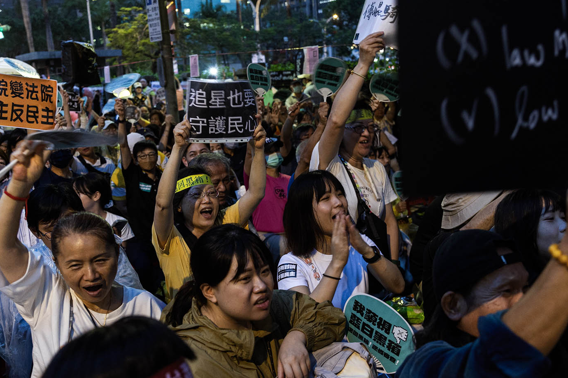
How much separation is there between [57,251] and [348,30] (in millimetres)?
62521

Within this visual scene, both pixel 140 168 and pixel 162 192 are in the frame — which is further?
pixel 140 168

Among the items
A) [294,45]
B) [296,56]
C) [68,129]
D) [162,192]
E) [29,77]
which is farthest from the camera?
[294,45]

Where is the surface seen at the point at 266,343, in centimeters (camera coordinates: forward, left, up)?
(251, 8, -69)

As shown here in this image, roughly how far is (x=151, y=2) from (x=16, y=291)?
29.3ft

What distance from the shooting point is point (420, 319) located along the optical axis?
347 cm

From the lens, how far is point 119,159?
806 cm

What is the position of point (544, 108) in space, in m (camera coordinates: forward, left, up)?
(1.30, -0.61, 0.19)

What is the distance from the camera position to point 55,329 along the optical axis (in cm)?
266

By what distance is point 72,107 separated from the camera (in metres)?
9.91

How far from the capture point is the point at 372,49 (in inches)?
136

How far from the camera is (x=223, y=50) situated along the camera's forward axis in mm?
51697

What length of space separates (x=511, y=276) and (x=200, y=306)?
1410 millimetres

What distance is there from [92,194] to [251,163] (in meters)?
1.35

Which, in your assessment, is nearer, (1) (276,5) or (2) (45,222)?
(2) (45,222)

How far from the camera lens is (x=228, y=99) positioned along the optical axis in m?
5.47

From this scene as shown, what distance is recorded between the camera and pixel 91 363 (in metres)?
1.35

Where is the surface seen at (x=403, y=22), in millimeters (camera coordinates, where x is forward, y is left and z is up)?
(1174, -250, 347)

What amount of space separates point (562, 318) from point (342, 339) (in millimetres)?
1669

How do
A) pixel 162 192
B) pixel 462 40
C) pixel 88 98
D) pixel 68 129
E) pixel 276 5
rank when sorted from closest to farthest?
pixel 462 40 < pixel 68 129 < pixel 162 192 < pixel 88 98 < pixel 276 5

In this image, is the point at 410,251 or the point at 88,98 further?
the point at 88,98

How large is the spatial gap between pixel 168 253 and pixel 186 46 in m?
45.8

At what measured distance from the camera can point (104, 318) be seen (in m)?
2.77
